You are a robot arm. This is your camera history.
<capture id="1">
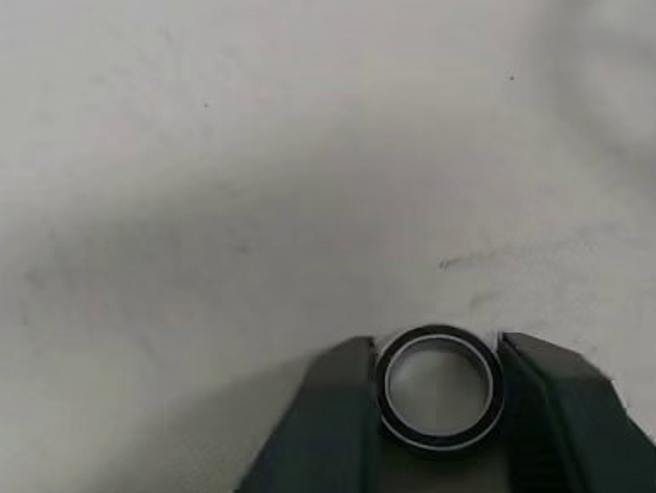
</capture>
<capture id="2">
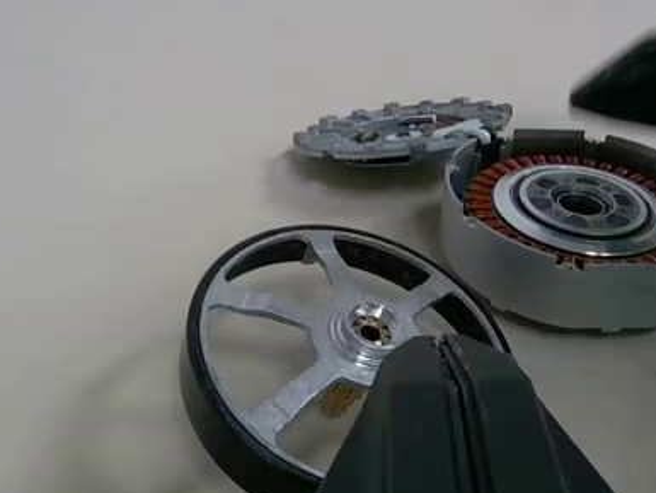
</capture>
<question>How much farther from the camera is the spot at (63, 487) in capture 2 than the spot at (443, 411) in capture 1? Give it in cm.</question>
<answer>3.9</answer>
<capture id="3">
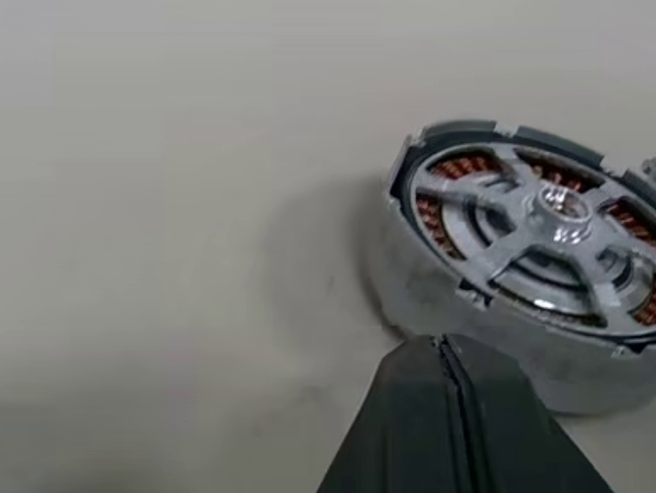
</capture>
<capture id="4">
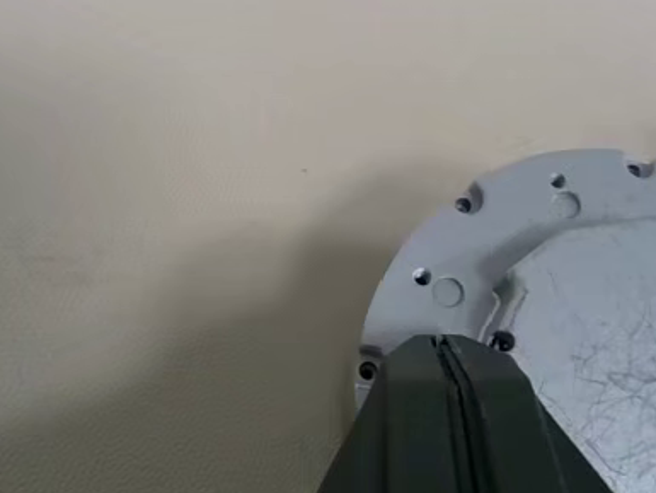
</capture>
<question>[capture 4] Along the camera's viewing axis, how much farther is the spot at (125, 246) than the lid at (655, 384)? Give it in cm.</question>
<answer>3.2</answer>
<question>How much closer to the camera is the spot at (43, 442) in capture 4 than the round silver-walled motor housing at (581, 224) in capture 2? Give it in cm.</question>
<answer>8.6</answer>
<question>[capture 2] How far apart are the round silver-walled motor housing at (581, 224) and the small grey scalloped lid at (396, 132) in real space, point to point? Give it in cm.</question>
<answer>8.3</answer>
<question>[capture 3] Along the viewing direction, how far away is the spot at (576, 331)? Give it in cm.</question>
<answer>13.5</answer>
